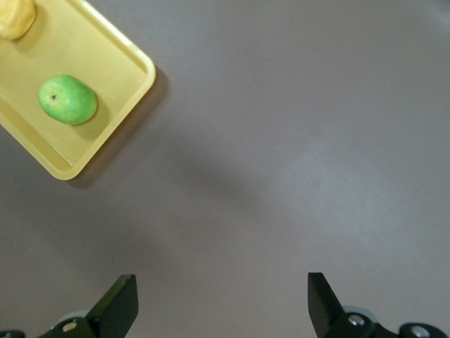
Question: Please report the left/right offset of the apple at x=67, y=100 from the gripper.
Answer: Maybe 26.1 centimeters to the left.

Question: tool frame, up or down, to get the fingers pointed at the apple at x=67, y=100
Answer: Move up.

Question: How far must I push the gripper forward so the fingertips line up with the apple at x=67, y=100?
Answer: 31.1 centimeters.

